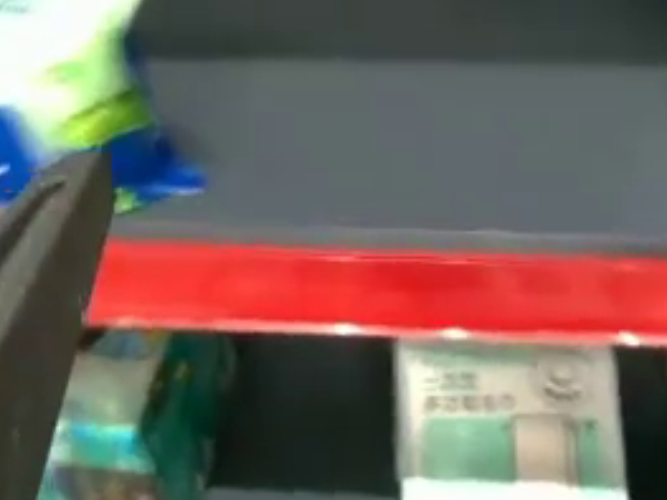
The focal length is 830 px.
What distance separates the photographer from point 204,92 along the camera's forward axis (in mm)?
435

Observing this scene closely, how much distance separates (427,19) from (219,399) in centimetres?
37.6

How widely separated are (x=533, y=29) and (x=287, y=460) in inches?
16.49

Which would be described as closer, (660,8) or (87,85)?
(87,85)

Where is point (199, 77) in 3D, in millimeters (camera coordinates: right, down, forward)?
(-72, -93, 447)

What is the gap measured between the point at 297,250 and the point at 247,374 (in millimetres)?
439

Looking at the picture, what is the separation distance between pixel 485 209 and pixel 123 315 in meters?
0.167

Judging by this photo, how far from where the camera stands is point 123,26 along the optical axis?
0.316m

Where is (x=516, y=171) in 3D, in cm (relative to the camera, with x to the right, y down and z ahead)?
(8.6, -3.7, 38.5)

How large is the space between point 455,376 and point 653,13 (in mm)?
313

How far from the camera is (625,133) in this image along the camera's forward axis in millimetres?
404

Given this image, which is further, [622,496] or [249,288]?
[622,496]

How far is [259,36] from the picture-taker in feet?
1.547

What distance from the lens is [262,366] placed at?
0.783 metres

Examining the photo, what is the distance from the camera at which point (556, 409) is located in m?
0.643

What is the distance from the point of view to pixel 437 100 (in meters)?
0.426

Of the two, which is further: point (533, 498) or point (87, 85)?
point (533, 498)

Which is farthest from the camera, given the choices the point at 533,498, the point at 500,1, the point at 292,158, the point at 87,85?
the point at 533,498

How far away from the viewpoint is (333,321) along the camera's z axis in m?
0.367

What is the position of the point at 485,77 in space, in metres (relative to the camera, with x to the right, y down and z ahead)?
(0.082, -0.093, 0.440)

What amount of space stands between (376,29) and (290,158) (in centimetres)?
12.4

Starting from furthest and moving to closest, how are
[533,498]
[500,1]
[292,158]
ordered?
1. [533,498]
2. [500,1]
3. [292,158]

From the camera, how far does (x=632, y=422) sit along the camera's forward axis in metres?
0.737
